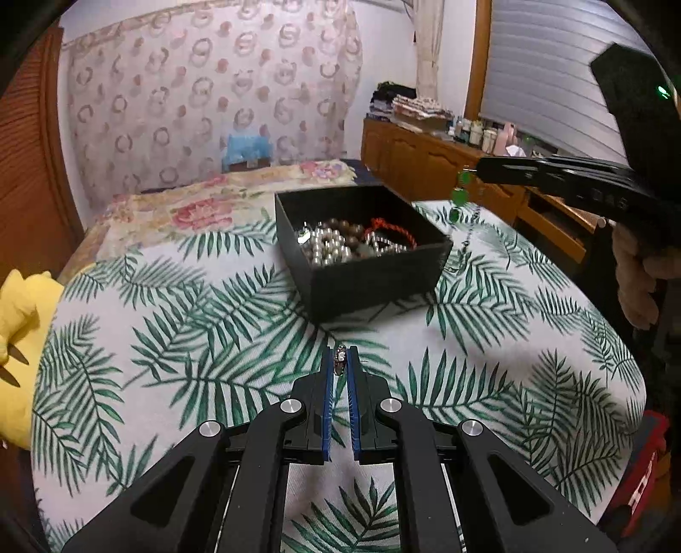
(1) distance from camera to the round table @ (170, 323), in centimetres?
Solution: 18.8 cm
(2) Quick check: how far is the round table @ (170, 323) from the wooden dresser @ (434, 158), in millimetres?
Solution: 1645 mm
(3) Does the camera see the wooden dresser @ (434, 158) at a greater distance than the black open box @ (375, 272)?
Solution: yes
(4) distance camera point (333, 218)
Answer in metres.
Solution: 0.283 m
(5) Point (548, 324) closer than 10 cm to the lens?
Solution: no
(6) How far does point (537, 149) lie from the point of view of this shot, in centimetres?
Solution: 111.9 cm
